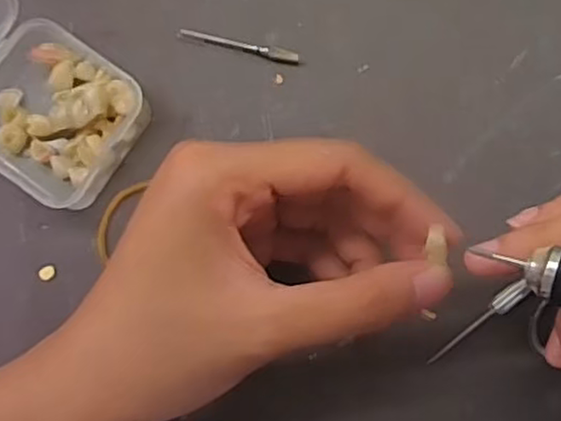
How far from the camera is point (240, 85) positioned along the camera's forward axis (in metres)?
0.263

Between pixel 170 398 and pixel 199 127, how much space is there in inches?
4.42

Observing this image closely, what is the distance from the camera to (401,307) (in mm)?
192

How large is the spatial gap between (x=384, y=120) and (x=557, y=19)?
7.8cm

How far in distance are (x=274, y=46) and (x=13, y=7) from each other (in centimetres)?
9.5

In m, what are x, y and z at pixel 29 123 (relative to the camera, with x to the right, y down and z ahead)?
(-0.092, -0.032, 0.261)

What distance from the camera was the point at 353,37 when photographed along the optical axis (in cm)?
26.1

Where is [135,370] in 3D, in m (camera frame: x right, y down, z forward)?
(-0.042, 0.047, 0.193)

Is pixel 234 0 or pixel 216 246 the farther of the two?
pixel 234 0

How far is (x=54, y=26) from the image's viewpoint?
0.266 metres

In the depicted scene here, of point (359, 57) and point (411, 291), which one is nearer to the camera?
point (411, 291)

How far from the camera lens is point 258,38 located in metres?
0.266

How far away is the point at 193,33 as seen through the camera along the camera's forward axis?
270 millimetres

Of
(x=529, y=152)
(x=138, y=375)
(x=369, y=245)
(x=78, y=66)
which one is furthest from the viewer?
(x=78, y=66)

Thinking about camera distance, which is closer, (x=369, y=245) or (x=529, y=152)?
(x=369, y=245)

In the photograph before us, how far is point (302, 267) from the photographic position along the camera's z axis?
0.771 ft

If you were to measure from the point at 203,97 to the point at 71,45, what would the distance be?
0.171 ft

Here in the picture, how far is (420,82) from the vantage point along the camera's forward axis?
25.5 centimetres

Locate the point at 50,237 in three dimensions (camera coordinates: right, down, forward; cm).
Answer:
(-8.6, 1.1, 26.1)

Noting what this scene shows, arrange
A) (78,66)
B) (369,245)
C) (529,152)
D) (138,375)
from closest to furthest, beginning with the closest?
(138,375)
(369,245)
(529,152)
(78,66)

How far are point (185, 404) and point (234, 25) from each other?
0.150 meters

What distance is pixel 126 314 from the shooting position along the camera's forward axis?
0.198 m

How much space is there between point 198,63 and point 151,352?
0.402ft
